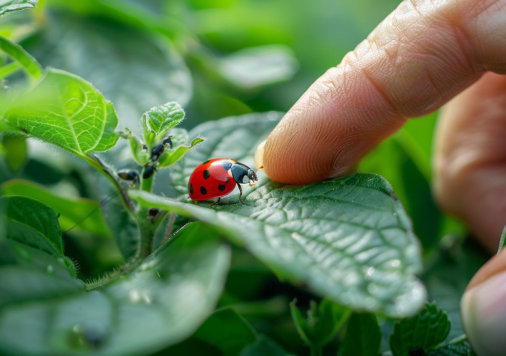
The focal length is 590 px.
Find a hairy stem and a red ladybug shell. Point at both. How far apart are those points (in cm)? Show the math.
Hairy stem: at (111, 178), depth ~ 8.4 cm
Red ladybug shell: at (211, 180), depth ~ 8.5 cm
Gap in the image plane ~ 1.4 cm
Depth gap = 8.5 - 8.4 = 0.1 cm
Total distance = sqrt(gap in the image plane**2 + depth gap**2) = sqrt(1.4**2 + 0.1**2) = 1.4 cm
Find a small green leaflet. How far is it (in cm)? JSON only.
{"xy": [310, 226], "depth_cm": 7.3}
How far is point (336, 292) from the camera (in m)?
0.06
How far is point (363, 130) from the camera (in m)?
0.10
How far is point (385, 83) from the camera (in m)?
0.09
